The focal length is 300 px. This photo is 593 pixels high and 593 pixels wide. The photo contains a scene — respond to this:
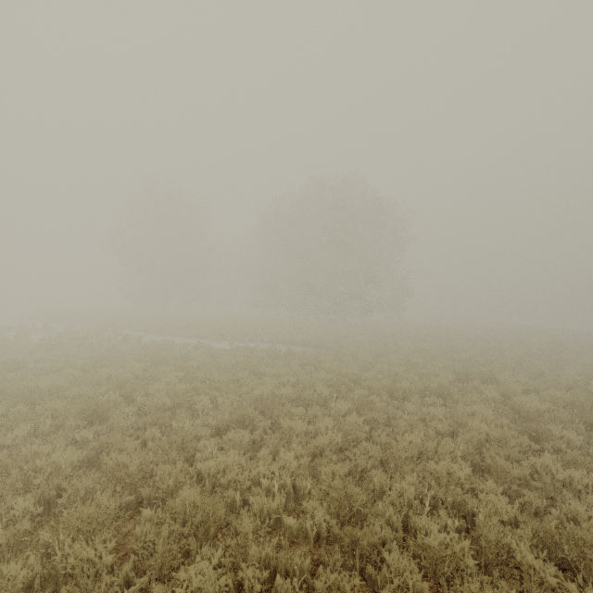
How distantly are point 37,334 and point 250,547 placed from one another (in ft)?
92.2

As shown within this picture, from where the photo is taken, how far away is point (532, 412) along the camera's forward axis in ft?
27.0

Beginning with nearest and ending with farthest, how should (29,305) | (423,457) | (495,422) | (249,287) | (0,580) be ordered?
(0,580) → (423,457) → (495,422) → (249,287) → (29,305)

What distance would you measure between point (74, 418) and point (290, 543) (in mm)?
5747

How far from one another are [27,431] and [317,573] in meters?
6.30

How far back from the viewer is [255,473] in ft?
16.8

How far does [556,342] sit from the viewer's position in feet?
79.2

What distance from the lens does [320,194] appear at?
34375mm

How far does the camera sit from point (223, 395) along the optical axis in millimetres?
9047

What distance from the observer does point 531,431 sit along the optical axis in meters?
6.96

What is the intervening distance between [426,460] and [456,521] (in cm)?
155

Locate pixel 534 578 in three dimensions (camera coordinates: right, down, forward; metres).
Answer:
(2.71, 3.22, 3.38)

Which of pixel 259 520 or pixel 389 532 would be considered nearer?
pixel 389 532

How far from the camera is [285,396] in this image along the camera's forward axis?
8.81 metres

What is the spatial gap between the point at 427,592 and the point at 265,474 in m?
2.90

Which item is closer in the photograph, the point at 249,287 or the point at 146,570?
the point at 146,570

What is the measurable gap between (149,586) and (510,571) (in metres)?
4.15

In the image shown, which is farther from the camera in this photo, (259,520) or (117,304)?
(117,304)

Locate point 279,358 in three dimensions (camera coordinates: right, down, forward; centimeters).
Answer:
(-82, 294, 1413)

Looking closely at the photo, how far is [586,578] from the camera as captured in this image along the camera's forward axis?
347cm

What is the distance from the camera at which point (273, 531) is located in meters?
4.28

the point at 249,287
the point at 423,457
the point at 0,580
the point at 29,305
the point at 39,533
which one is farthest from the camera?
the point at 29,305

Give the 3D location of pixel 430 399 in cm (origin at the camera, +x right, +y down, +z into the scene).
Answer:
(407, 314, 902)
